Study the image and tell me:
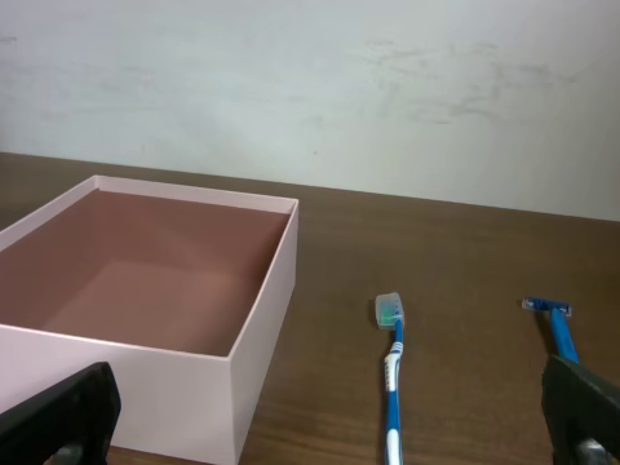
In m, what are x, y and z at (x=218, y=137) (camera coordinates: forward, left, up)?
(0.623, 0.135, 0.141)

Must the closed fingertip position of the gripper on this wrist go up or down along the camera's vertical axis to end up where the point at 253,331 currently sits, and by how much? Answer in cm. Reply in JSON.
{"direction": "down", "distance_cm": 2.4}

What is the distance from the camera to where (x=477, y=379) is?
321 mm

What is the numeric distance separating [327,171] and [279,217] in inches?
10.56

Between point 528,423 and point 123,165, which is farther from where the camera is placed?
point 123,165

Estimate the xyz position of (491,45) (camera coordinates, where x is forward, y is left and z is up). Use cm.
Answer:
(51.1, -22.5, 23.1)

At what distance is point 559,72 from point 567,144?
96 mm

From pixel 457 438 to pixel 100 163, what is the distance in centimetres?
63.1

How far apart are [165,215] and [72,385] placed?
323 mm

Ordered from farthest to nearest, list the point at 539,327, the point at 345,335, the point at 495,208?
the point at 495,208 → the point at 539,327 → the point at 345,335

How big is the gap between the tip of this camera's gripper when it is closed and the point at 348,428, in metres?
0.21

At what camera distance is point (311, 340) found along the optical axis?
1.144 feet

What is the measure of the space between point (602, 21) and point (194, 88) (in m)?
0.52

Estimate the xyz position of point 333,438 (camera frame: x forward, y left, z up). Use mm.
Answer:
(271, -16, -134)

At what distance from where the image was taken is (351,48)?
1.763 feet

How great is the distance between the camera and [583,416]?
0.242 feet

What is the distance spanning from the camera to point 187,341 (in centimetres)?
34.1

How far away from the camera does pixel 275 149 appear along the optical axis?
619mm

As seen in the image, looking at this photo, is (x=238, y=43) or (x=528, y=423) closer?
(x=528, y=423)

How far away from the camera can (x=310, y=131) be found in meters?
0.60

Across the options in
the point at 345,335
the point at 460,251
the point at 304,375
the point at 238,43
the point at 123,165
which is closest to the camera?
the point at 304,375

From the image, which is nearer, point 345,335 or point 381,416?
point 381,416

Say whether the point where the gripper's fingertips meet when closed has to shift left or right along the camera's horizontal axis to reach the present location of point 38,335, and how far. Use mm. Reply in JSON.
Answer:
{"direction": "left", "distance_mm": 137}

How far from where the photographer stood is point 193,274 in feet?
1.38

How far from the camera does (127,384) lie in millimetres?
219

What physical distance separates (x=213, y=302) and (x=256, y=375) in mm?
127

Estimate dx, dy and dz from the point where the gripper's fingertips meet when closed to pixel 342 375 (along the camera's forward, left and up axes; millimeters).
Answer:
(222, -23, -74)
